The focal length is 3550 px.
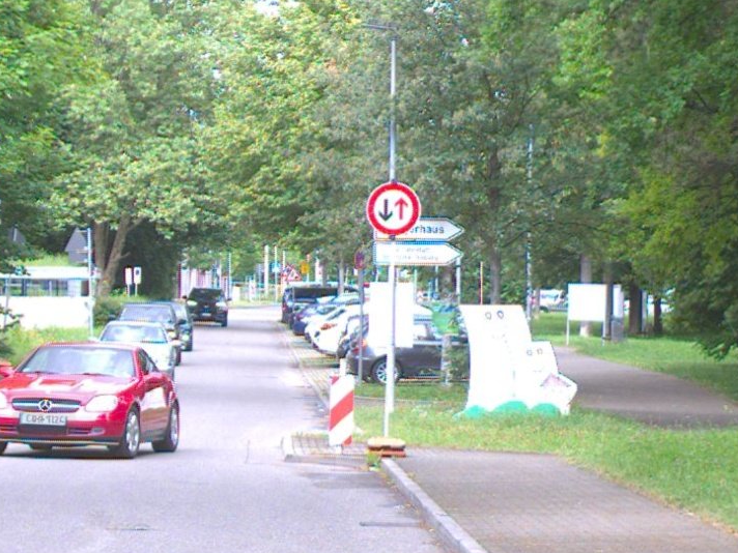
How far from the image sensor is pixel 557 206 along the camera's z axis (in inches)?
2189

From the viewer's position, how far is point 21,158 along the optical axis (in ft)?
199

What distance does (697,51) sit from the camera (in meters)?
59.7

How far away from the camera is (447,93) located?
55.0m

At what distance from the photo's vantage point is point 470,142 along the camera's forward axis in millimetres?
56143

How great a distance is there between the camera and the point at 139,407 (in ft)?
128

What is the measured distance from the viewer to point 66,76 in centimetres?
6134

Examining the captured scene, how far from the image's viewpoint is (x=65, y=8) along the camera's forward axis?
63.2m

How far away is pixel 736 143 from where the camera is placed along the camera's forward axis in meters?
65.2
